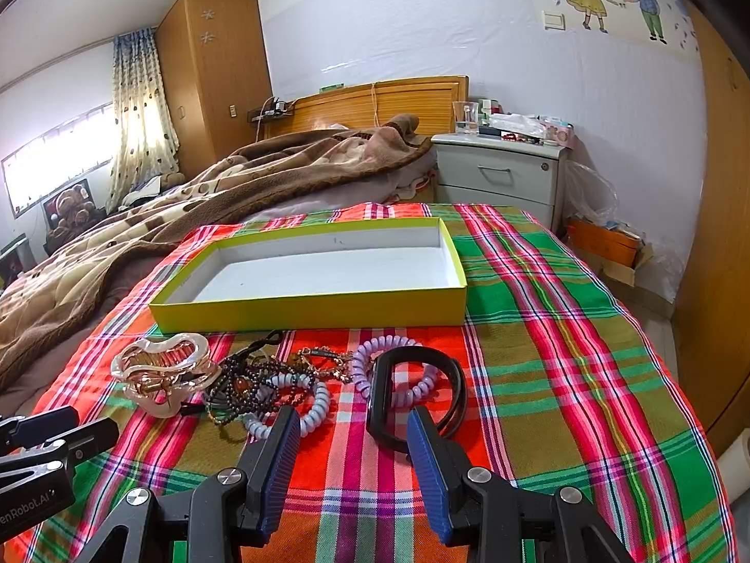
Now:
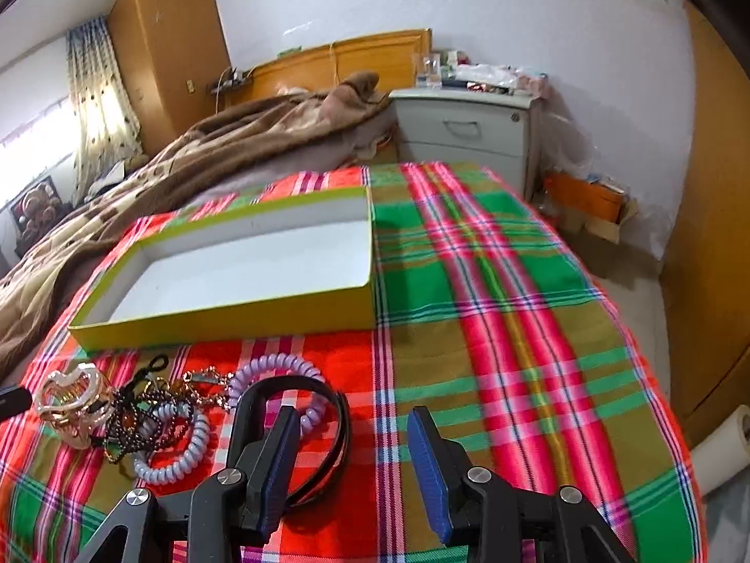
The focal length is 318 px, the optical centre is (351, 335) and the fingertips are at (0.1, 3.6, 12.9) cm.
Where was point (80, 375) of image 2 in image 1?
[179, 342]
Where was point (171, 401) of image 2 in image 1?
[287, 371]
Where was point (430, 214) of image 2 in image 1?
[488, 246]
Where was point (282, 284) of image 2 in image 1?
[378, 285]
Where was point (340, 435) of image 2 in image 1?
[458, 392]
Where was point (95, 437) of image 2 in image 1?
[188, 404]
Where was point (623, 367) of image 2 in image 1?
[645, 360]
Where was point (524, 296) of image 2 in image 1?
[568, 309]
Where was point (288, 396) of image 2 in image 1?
[401, 370]
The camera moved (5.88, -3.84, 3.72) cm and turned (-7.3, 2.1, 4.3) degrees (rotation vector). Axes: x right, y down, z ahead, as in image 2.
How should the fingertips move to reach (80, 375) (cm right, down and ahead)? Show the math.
Same point in image 1: (179, 342)
Lens distortion: too large to triangulate
Depth by eye ≈ 15.6 cm
Right of the camera ≈ -18.5 cm
Down from the camera ≈ 2.7 cm
From the fingertips = (right, down, depth) − fingertips = (-18.5, 2.7, 15.6) − (0.1, 3.6, 12.9) = (-18.6, -0.9, 2.7) cm
Would the fingertips close on that exact spot? no
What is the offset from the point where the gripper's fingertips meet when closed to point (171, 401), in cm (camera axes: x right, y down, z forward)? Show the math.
Same point in image 1: (287, 371)
Lens distortion: too large to triangulate
Depth by eye ≈ 16.5 cm
Right of the camera ≈ -10.7 cm
Down from the camera ≈ 3.9 cm
From the fingertips = (right, down, depth) − fingertips = (-10.7, 3.9, 16.5) − (0.1, 3.6, 12.9) = (-10.8, 0.3, 3.6) cm
Would the fingertips close on that exact spot? no
